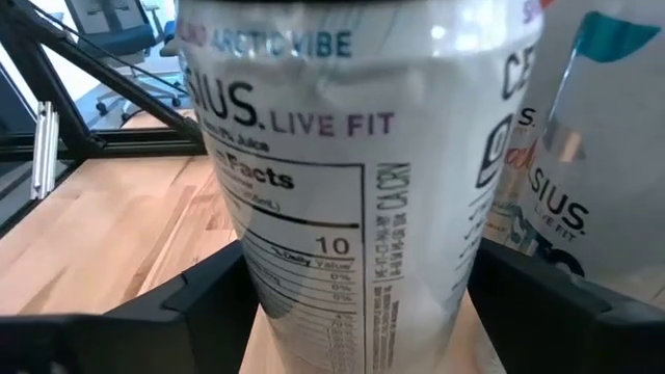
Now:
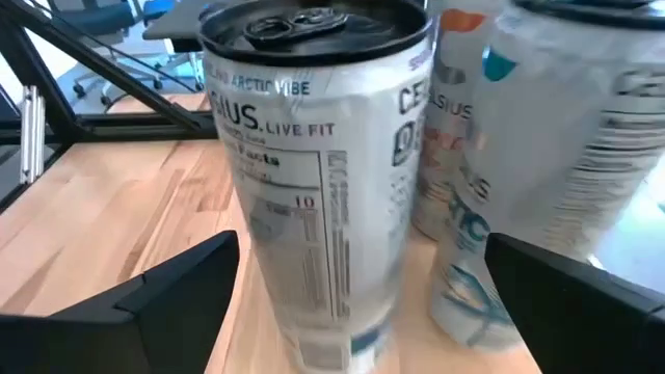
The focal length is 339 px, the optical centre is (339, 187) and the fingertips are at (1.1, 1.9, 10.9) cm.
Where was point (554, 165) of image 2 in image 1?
out of view
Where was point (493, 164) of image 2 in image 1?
[590, 182]
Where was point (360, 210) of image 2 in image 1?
[421, 258]
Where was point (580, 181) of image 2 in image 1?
out of view
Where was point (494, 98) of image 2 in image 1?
[601, 87]
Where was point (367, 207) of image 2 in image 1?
[432, 252]
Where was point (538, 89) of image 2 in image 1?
out of view
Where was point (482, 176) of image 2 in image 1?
[574, 199]
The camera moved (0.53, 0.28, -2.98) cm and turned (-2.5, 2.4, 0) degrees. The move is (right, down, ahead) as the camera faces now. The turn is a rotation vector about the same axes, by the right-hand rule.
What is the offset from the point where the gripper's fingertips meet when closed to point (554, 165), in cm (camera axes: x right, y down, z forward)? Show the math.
In image 1: out of view, so can't triangulate
Depth by eye ≈ 9.7 cm
Right of the camera = (x - centre x) * depth / focal length = (554 - 339) * 9.7 / 339 = 6.2 cm
Down from the camera = (y - centre y) * depth / focal length = (165 - 187) * 9.7 / 339 = -0.6 cm
Offset = (right, down, depth) - fingertips = (6.2, -0.6, 9.7) - (1.1, 1.9, 10.9) = (5.1, -2.5, -1.2) cm
Between the fingers? no
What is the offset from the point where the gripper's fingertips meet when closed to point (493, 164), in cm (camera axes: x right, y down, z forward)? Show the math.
In image 1: (590, 182)
Lens distortion: small
Without the rotation = (590, 182) rotated by (2.5, -2.4, 0) degrees = (569, 168)
Shift in x = 569 - 493 = 76 px
Pixels from centre = 569 - 339 = 230 px
Depth = (focal length * move right - pixels from centre * move ahead) / shift = (339 * 0.53 - 230 * (-2.98)) / 76 = (179.67 - (-685.4)) / 76 = 865.07 / 76 = 11.4 cm
Right of the camera = (x - centre x) * depth / focal length = (493 - 339) * 11.4 / 339 = 5.2 cm
Down from the camera = (y - centre y) * depth / focal length = (164 - 187) * 11.4 / 339 = -0.8 cm
Offset = (right, down, depth) - fingertips = (5.2, -0.8, 11.4) - (1.1, 1.9, 10.9) = (4.1, -2.7, 0.5) cm
Between the fingers? no
